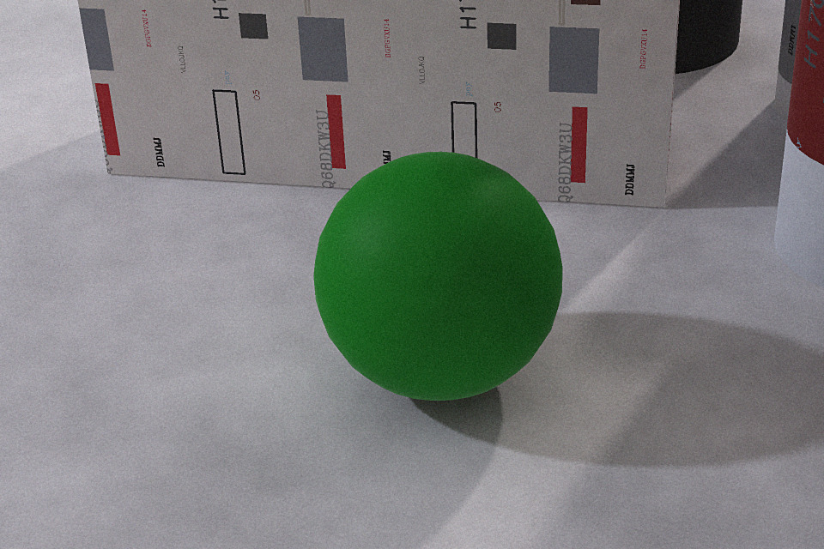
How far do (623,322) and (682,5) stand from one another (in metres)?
0.179

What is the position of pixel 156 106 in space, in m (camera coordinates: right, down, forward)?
(-0.088, -0.058, 0.490)

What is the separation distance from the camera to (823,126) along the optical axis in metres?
0.409

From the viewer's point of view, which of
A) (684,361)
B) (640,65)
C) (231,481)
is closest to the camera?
(231,481)

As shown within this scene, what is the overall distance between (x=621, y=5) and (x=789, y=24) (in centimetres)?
10.0

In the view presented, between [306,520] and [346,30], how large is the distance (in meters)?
0.177

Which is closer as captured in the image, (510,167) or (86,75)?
(510,167)

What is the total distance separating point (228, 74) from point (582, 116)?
119 millimetres

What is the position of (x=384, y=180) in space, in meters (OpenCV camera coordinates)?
(-0.007, -0.024, 0.366)

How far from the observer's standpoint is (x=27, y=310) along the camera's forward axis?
0.438 metres

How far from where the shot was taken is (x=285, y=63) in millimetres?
472

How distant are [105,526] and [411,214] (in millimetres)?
109

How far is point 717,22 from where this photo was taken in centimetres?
55.9

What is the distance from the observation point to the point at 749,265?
444 millimetres

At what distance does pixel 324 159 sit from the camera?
489 millimetres

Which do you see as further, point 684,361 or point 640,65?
point 640,65

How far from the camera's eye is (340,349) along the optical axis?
375 millimetres

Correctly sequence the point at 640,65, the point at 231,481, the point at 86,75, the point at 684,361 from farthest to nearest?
the point at 86,75, the point at 640,65, the point at 684,361, the point at 231,481

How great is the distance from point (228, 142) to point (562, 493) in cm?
19.6

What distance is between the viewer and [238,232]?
47.3 cm

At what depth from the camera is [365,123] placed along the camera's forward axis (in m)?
0.478

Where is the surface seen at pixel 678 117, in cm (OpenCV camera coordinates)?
(9.9, -5.9, 53.1)
